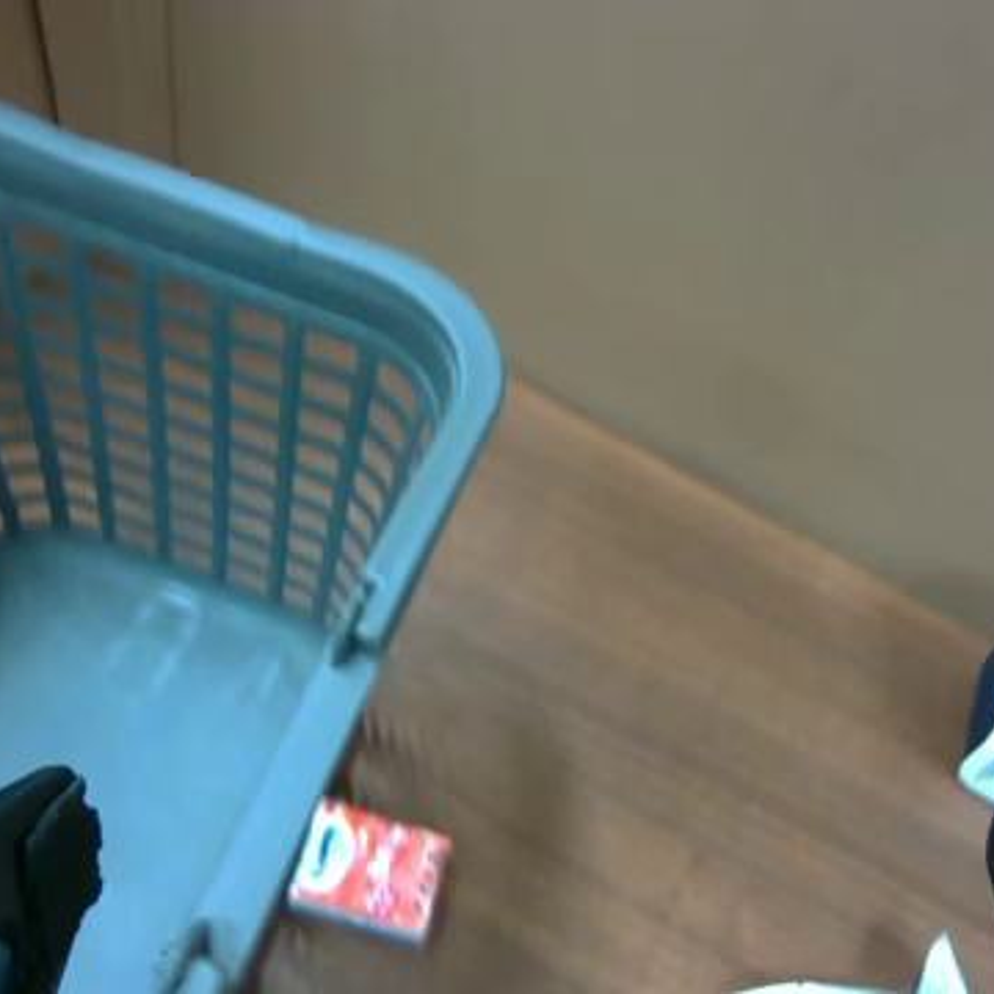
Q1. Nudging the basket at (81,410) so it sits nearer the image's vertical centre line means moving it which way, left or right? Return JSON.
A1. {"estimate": "right"}

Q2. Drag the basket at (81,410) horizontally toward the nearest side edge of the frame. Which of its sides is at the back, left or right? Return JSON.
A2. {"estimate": "right"}

